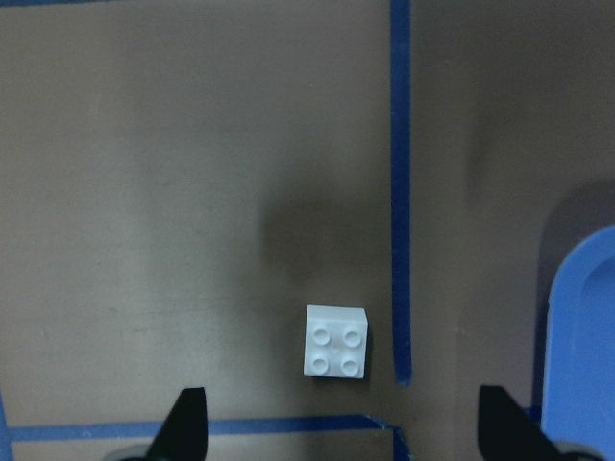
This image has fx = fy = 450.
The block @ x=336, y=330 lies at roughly 24 cm from the camera.
